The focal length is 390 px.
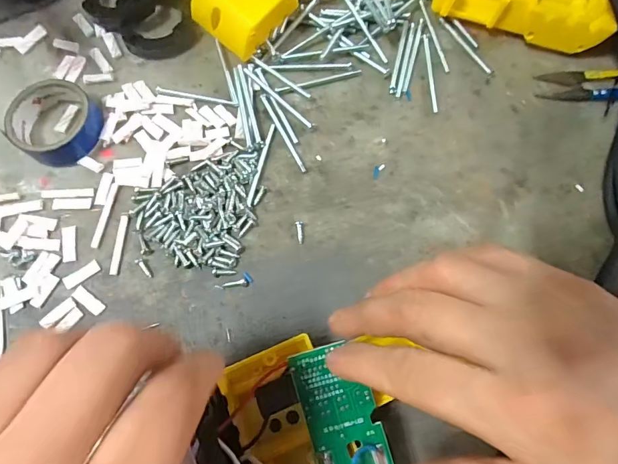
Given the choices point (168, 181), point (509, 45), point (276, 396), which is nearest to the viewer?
point (276, 396)

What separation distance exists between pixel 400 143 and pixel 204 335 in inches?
6.83

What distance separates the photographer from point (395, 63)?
27.9 centimetres

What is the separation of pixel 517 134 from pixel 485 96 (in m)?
0.03

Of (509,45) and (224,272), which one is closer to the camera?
(224,272)

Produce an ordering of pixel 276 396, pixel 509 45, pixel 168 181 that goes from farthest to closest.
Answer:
pixel 509 45 → pixel 168 181 → pixel 276 396

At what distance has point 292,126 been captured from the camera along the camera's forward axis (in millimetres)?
263

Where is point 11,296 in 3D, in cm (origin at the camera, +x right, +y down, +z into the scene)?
(-17.3, 3.8, 22.4)

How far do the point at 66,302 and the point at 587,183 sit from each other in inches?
12.90

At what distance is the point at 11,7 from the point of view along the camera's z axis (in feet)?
0.92

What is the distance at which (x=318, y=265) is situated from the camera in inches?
9.39

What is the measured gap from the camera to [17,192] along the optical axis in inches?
9.61

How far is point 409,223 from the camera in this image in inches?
9.77

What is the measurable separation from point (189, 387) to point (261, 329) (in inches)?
4.52

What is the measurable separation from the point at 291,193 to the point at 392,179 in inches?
2.60

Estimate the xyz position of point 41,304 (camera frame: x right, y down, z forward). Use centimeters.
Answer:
(-15.5, 4.2, 22.5)

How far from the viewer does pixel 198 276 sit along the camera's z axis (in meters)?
0.23

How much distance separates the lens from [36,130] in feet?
0.84

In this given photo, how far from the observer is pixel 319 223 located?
24.6 centimetres

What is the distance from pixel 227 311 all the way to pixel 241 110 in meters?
0.13

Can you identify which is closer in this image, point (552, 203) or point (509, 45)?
point (552, 203)

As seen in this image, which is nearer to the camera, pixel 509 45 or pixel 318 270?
pixel 318 270

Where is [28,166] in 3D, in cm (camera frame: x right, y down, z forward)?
(-18.1, -4.2, 25.0)
